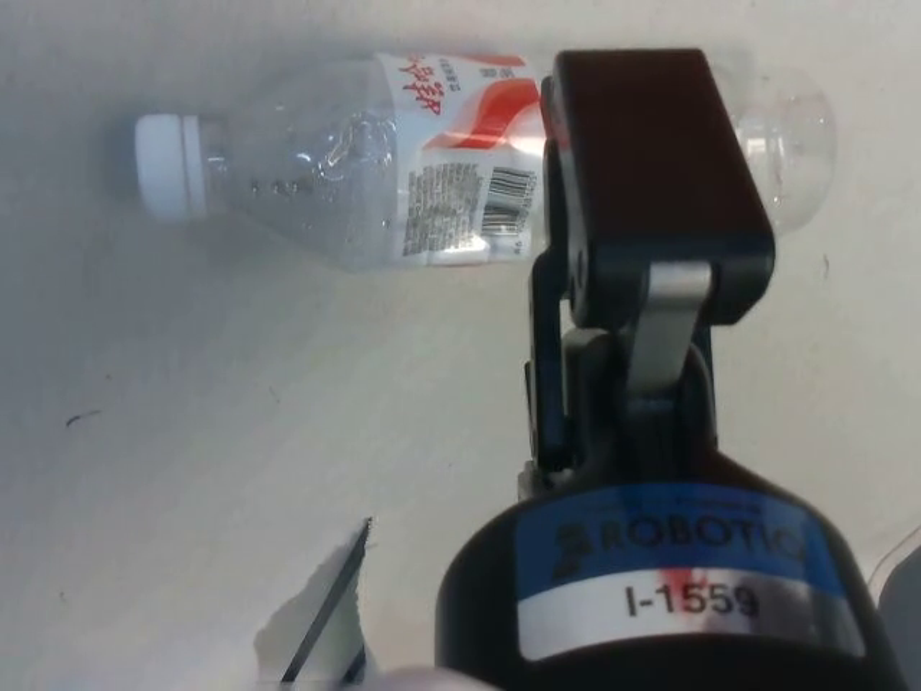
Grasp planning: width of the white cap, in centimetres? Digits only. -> 1.8
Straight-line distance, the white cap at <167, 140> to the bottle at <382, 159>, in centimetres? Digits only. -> 6.3
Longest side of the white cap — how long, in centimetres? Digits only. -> 3.1
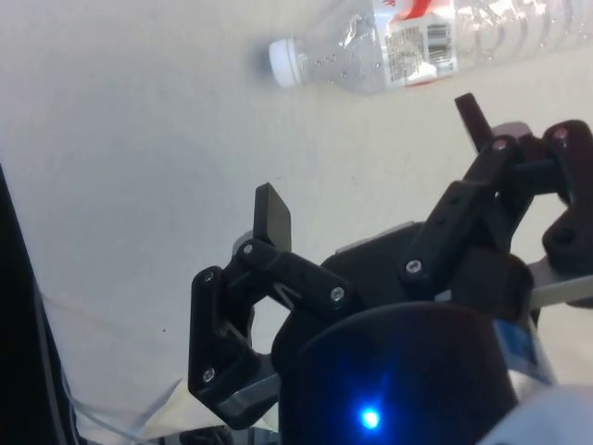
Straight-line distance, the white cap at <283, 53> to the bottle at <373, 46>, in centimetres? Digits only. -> 6.3
